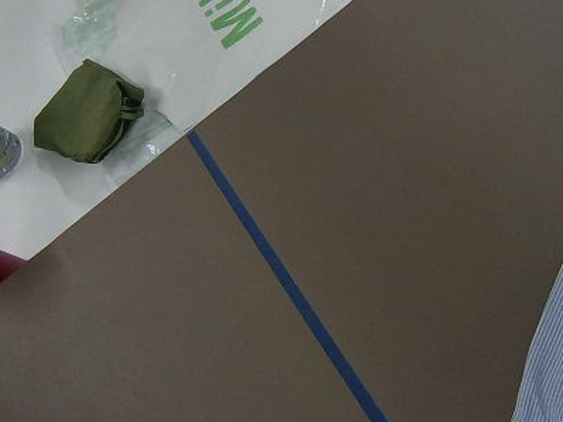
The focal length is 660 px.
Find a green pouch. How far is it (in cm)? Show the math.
Position in the image: (96, 106)
Endpoints: (58, 153), (119, 77)
Size in the image = sqrt((119 - 58)^2 + (153 - 77)^2) = 97 px
True size ≈ 11.3 cm
Depth = focal length * true size / size in the image = 660 * 11.3 / 97 = 76.9 cm
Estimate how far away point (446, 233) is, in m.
0.511
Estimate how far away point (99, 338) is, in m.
0.565
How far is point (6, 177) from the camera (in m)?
0.826
